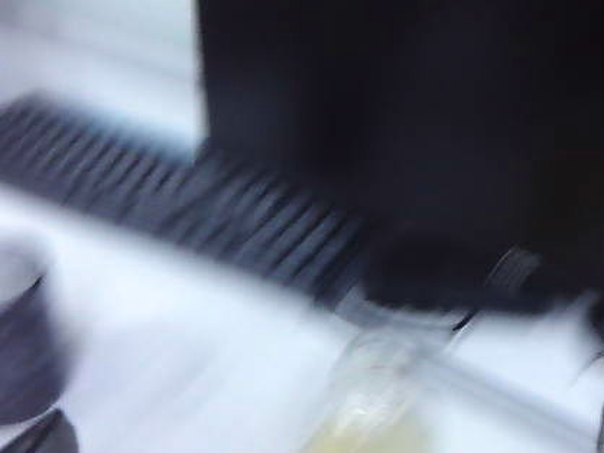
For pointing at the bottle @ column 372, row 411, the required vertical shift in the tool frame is down.
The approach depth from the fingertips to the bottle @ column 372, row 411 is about 22.5cm.
